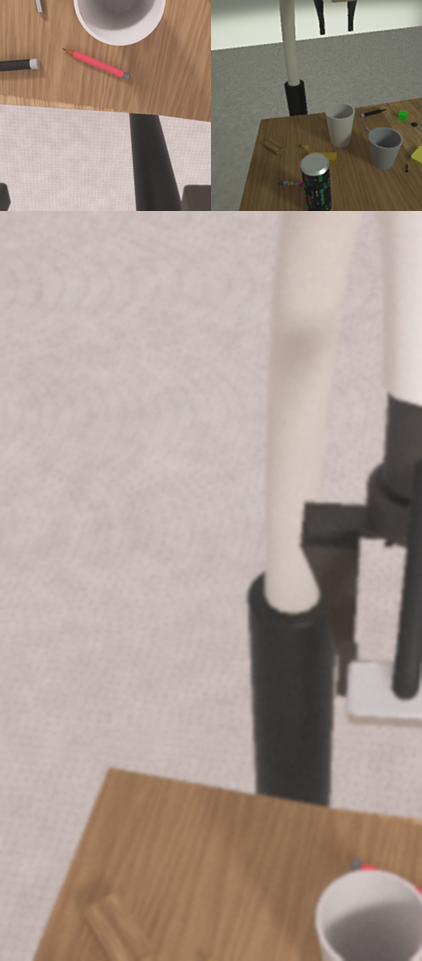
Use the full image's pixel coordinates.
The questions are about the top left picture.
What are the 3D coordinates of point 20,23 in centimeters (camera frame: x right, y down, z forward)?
(-10.4, -10.2, 37.4)

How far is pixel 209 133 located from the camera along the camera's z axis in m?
1.39

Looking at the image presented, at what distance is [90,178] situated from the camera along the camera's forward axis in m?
1.54

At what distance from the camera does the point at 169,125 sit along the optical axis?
1.39 metres

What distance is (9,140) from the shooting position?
1454 mm

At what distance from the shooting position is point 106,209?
162.4 cm

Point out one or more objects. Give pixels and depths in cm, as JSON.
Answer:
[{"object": "pen", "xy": [98, 64], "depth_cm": 38.4}, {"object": "marker", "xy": [5, 66], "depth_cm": 38.6}]

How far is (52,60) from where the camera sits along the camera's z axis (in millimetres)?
394

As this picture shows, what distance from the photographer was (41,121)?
1400 millimetres

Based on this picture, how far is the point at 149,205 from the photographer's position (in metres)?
0.53
